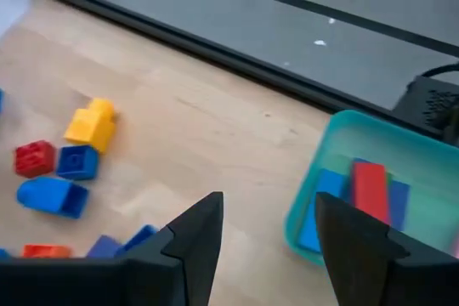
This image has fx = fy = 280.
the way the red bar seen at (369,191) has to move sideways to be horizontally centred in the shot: left.
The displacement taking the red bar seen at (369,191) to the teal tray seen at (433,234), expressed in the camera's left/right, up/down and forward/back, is 69 millimetres right, 42 millimetres down and 21 millimetres forward.
